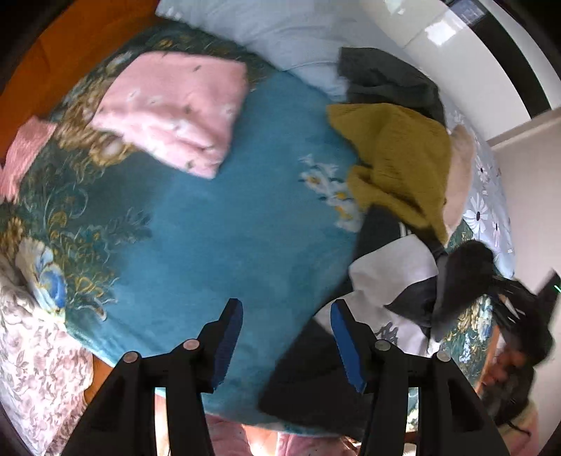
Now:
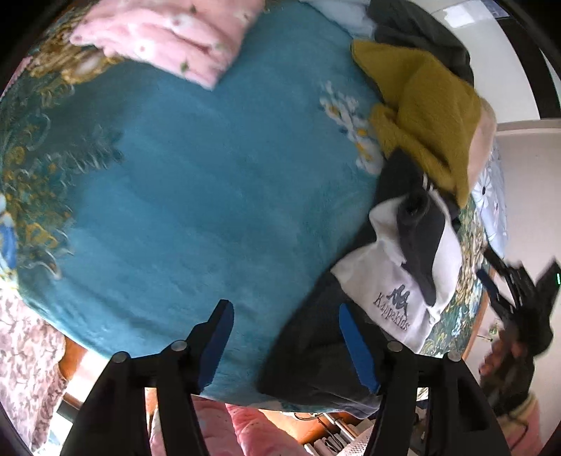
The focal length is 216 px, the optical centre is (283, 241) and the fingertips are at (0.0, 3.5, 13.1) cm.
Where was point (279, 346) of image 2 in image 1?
[276, 376]
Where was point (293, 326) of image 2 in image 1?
[287, 360]
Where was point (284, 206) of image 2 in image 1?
[275, 268]
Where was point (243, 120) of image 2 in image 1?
[239, 202]
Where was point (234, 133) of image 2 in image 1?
[233, 214]
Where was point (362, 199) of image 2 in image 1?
[343, 254]
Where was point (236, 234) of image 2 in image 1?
[239, 292]
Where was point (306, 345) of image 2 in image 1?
[299, 375]
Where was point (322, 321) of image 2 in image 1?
[311, 356]
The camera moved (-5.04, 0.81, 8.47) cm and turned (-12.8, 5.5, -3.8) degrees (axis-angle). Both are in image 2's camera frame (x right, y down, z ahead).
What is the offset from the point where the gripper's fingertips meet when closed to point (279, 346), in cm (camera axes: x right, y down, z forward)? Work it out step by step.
In image 1: (276, 376)
Lens distortion: too large to triangulate
Estimated depth: about 27.0 cm
Right of the camera: about -0.4 cm
Down from the camera: about 14.4 cm
From the fingertips = (right, down, depth) - fingertips = (-0.4, 14.4, 27.0) - (0.0, 3.5, 13.1) = (-0.4, 10.9, 13.9) cm
Between the fingers? no
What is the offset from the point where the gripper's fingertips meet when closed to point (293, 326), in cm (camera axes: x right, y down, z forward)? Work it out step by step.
In image 1: (287, 360)
Lens distortion: noticeable, but triangulation still works here
With the camera's turn undone = (287, 360) rotated by (12.8, -5.5, 3.8) degrees = (261, 303)
Shift in x = 261 - 293 = -32 px
Pixels from centre = 261 - 283 = -22 px
Depth = (focal length * move right - pixels from centre * move ahead) / shift = (216 * (-5.04) - (-22) * 8.47) / (-32) = (-1088.64 - (-186.34)) / (-32) = -902.3 / (-32) = 28.2 cm
Right of the camera: about 1.4 cm
Down from the camera: about 11.8 cm
From the fingertips = (right, down, depth) - fingertips = (1.4, 11.8, 28.2) - (0.0, 3.5, 13.1) = (1.4, 8.3, 15.1) cm
Between the fingers? no
